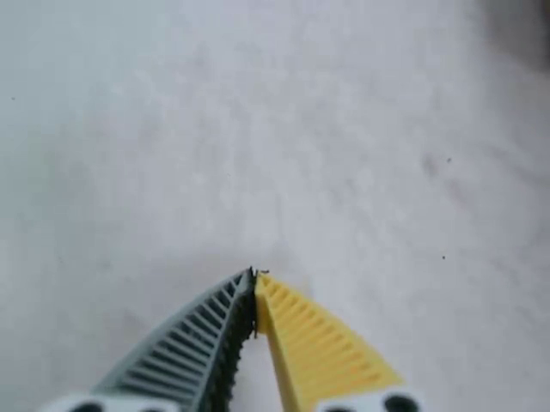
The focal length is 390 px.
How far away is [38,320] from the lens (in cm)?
15.0

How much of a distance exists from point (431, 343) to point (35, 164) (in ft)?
0.57

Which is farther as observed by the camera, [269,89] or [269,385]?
[269,89]

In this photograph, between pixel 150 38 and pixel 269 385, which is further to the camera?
pixel 150 38

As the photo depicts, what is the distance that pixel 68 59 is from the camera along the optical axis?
18.0 centimetres

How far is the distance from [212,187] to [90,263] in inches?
2.23

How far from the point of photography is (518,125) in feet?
0.52

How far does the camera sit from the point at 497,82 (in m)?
0.16

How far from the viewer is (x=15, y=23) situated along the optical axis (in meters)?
0.19

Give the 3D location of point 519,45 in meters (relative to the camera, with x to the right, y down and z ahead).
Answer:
(0.105, -0.069, 0.166)

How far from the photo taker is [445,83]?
0.16 m

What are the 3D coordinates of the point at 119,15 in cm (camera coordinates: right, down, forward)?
(-7.4, -9.1, 18.4)

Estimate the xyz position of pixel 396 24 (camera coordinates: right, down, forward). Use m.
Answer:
(0.054, -0.081, 0.173)

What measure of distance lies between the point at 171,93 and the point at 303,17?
6.9cm

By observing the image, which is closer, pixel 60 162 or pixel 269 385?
pixel 269 385

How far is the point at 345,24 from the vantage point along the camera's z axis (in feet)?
0.57

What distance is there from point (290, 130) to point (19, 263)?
0.12m

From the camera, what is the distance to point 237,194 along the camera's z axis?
6.23 inches

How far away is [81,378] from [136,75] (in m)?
0.13

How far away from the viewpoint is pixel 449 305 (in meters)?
0.14
